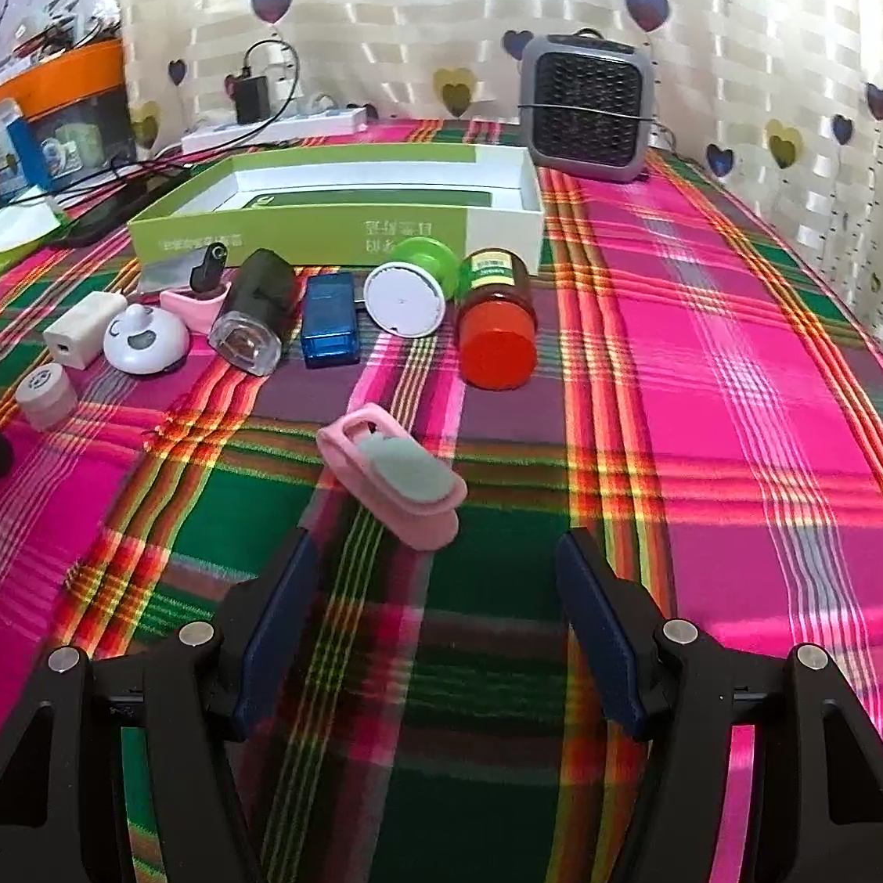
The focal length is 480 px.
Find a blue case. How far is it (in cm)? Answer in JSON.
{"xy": [329, 322], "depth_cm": 18.0}
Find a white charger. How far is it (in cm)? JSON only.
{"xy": [83, 329], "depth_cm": 18.0}
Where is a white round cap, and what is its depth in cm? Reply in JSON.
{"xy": [44, 396], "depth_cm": 15.0}
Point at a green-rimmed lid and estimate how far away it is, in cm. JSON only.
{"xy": [410, 290], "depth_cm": 18.1}
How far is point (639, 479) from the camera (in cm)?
14.3
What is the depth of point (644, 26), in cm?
43.3
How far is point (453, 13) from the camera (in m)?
0.465
